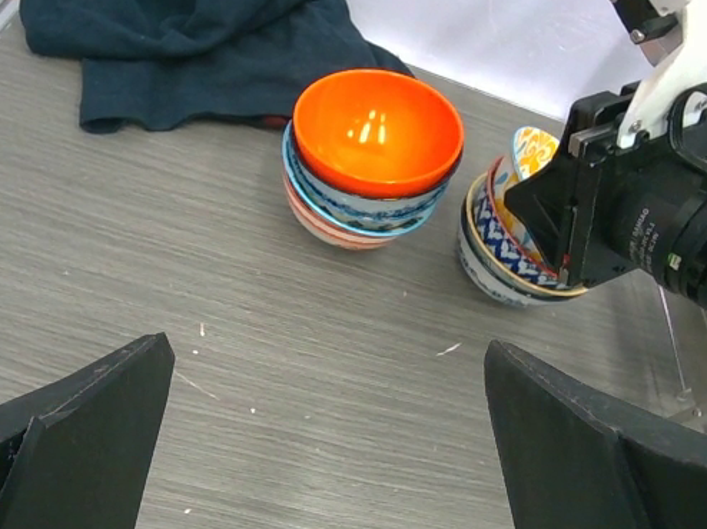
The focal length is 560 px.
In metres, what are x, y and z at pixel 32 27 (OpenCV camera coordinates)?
(-0.265, -0.195, 0.457)

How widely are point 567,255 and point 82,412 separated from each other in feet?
0.867

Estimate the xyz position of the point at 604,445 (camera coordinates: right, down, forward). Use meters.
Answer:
(0.038, 0.028, 0.085)

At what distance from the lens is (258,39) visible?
0.514 meters

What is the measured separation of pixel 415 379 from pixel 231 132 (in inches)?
10.34

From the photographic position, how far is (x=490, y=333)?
17.83 inches

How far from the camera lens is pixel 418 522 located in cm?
35.5

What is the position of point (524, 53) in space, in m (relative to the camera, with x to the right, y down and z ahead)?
(0.183, -0.226, 0.615)

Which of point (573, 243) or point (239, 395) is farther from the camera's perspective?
point (239, 395)

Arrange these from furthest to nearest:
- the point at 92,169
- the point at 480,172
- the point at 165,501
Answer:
the point at 480,172
the point at 92,169
the point at 165,501

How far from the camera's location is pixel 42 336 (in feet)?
1.142

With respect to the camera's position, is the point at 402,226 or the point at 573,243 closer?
the point at 573,243

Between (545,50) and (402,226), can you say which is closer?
(402,226)

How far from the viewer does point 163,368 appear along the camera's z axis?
0.467 ft

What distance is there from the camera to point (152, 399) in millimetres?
132

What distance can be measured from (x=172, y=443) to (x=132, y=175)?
0.215 m

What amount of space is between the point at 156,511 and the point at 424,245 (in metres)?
0.291

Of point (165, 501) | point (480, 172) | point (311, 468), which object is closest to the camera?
point (165, 501)

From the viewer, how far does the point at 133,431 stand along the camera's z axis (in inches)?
4.69

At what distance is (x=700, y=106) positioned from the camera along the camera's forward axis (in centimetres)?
26.3

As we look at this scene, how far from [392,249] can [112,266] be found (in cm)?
21.9

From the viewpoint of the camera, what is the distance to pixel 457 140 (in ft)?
1.235

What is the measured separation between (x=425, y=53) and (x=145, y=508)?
52.6 centimetres
